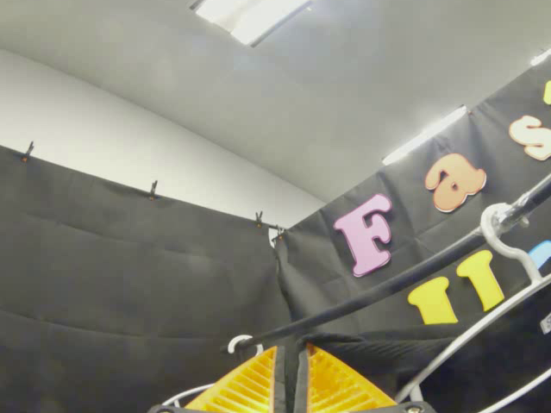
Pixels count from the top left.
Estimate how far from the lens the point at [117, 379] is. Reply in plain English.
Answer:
Somewhere near 56.4 cm.
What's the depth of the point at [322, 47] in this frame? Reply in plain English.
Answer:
About 161.9 cm.
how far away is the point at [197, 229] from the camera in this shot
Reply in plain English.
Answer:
Looks like 118.8 cm.
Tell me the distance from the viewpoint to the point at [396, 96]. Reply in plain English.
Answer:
Approximately 196.6 cm.
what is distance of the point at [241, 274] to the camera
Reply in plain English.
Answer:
I'd say 115.8 cm.
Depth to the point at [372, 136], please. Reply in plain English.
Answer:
I'd estimate 234.1 cm.
